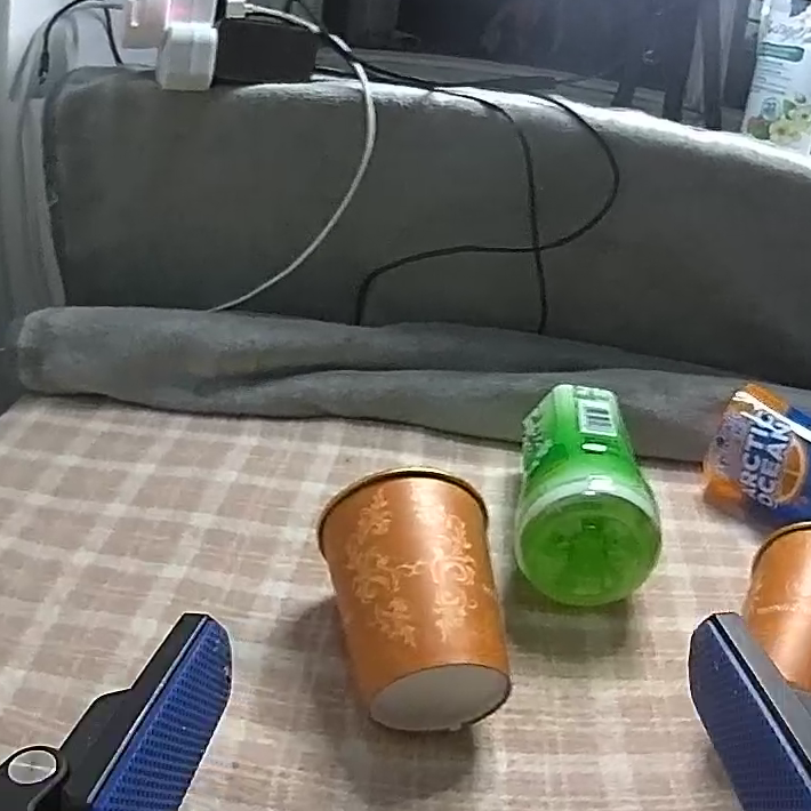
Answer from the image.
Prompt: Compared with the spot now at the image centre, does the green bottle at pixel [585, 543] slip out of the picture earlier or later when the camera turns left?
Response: earlier

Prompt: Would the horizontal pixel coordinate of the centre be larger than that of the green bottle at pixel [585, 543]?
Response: no

